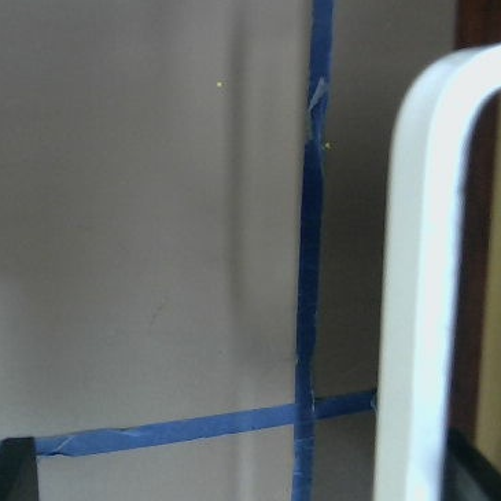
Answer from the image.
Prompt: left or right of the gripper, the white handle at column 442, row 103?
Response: Right.

